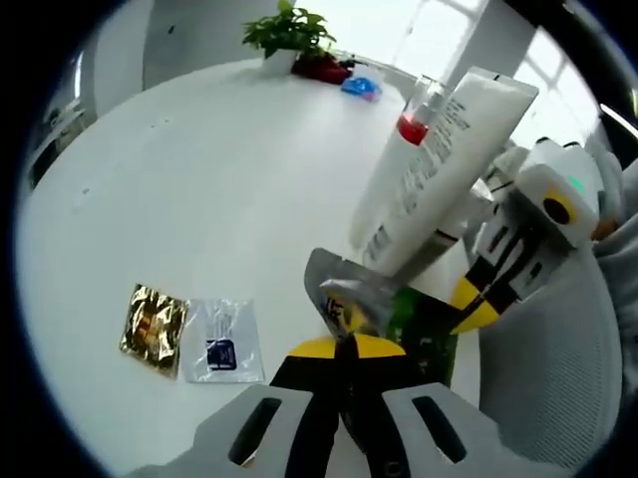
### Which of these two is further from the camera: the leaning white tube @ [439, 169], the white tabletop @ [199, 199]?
white tabletop

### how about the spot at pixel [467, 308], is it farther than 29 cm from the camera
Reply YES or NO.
NO.

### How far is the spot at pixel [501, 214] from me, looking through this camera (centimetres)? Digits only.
13.1

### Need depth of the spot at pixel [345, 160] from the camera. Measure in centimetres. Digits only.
30.8

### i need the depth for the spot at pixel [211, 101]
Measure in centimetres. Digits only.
36.1

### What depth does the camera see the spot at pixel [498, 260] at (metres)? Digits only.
0.130

